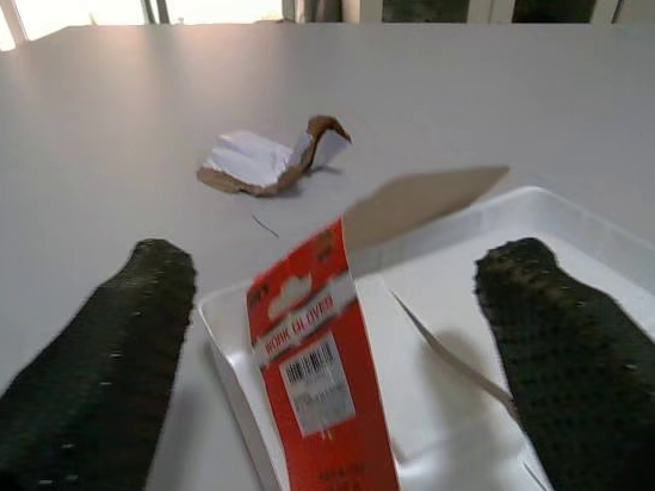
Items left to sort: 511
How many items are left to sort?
There are 511 items left to sort.
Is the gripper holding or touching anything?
No, the gripper's fingers are apart with nothing held between them.
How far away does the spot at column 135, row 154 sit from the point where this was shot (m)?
0.30
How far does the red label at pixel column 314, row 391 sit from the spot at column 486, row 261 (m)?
0.06
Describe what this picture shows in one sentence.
Two dark, textured gripper fingers are over a pale table with a red work gloves tag, a shallow white tray and a torn scrap of paper or cardboard.
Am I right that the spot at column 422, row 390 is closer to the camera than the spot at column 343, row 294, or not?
No
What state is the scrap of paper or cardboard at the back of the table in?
Torn and crumpled
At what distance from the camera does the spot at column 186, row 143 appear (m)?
0.31
